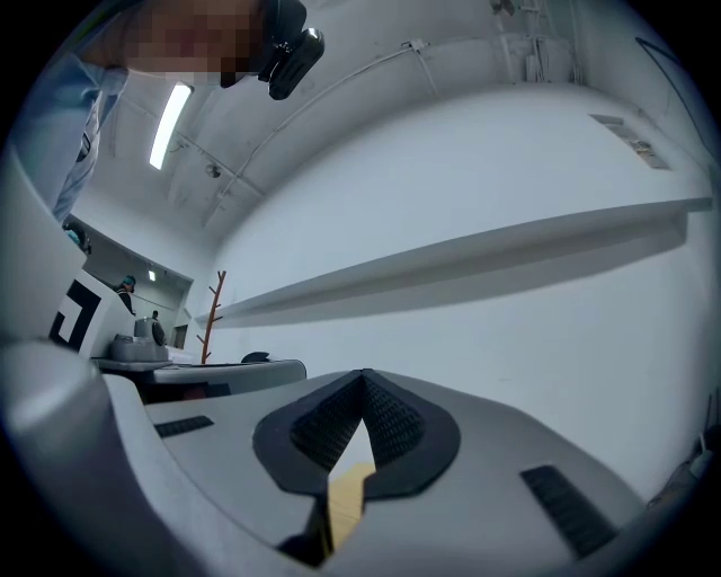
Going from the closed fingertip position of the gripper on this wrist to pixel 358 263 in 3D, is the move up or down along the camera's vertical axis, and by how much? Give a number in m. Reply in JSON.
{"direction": "up", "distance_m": 0.141}

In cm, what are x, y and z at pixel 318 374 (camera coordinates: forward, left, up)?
(72.9, 20.4, -41.1)

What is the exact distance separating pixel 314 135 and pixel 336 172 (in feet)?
2.908

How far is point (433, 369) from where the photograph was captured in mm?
512

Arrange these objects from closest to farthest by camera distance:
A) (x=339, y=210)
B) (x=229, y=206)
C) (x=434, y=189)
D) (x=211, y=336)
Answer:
(x=434, y=189)
(x=339, y=210)
(x=211, y=336)
(x=229, y=206)

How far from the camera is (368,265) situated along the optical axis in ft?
2.085

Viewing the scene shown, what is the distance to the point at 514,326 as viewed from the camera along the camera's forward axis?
426mm

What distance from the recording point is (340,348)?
2.367 feet

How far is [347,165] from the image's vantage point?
1.045m

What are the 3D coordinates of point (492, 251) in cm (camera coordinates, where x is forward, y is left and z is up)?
(51.8, -47.1, 12.5)

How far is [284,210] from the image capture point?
1.296 meters

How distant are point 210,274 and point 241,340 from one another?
195.5 cm

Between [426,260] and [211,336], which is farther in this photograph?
[211,336]

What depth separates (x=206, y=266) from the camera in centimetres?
246.5

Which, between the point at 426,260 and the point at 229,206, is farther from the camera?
the point at 229,206

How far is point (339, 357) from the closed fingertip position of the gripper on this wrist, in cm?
66.1

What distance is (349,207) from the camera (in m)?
0.812

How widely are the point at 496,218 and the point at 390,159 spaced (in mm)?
690

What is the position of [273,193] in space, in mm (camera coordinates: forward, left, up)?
(1781, 1079, 1137)

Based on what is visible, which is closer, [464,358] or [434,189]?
[464,358]

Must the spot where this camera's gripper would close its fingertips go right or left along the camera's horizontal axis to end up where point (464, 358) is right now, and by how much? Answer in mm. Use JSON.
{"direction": "right", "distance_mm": 336}

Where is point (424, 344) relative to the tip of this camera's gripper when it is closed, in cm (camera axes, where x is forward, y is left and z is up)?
(45.2, -22.4, -14.8)

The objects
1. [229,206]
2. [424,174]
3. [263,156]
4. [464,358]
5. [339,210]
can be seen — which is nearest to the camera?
[464,358]

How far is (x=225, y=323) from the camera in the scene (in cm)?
152.7

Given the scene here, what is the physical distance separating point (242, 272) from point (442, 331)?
1539 millimetres

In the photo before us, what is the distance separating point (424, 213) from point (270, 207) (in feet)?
5.327

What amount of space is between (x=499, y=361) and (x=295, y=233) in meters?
1.169
